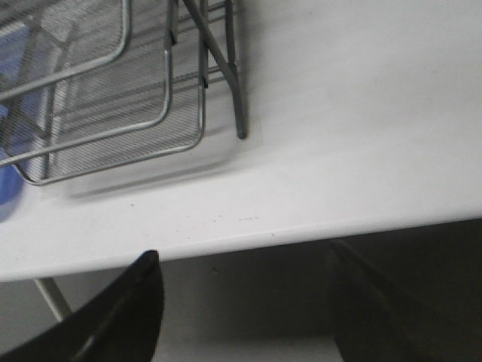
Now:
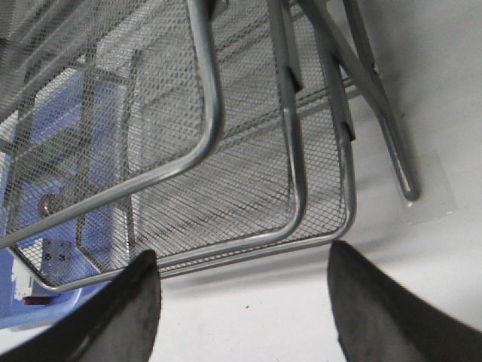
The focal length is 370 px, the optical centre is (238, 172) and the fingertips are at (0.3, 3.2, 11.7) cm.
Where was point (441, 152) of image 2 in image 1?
[261, 114]
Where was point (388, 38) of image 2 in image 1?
[248, 49]
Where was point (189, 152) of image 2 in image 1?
[109, 53]
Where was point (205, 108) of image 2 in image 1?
[123, 24]
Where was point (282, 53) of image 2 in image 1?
[169, 22]
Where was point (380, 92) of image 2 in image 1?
[233, 74]
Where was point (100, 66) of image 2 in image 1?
[44, 26]
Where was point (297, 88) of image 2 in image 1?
[173, 43]
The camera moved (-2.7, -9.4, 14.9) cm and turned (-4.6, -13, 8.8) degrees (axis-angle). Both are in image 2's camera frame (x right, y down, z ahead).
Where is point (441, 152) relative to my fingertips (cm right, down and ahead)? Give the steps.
Same point in image 1: (261, 114)
Lens distortion: small
With the camera's turn undone = (261, 114) rotated by (4.6, 13, -8.8) degrees = (337, 71)
Shift in x = 337 - 441 = -104 px
Pixels from centre = 337 - 238 = 99 px
Depth = (focal length · move right - pixels from centre · move ahead) / shift = (370 · (-2.7) - 99 · 14.9) / (-104) = (-999 - 1475.1) / (-104) = -2474.1 / (-104) = 23.8 cm
Right of the camera ≈ 12.9 cm
Down from the camera ≈ -1.2 cm
Offset = (right, down, depth) - fingertips = (12.9, -1.2, 23.8) - (0.3, 3.2, 11.7) = (12.6, -4.4, 12.1) cm
Between the fingers? no
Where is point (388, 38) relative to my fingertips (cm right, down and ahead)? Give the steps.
Same point in image 1: (248, 49)
Lens distortion: small
With the camera's turn undone = (248, 49) rotated by (4.6, 13, -8.8) degrees = (313, 4)
Shift in x = 313 - 388 = -75 px
Pixels from centre = 313 - 238 = 75 px
Depth = (focal length · move right - pixels from centre · move ahead) / shift = (370 · (-2.7) - 75 · 14.9) / (-75) = (-999 - 1117.5) / (-75) = -2116.5 / (-75) = 28.2 cm
Right of the camera ≈ 11.4 cm
Down from the camera ≈ -10.1 cm
Offset = (right, down, depth) - fingertips = (11.4, -10.1, 28.2) - (0.3, 3.2, 11.7) = (11.1, -13.3, 16.5) cm
Between the fingers? no
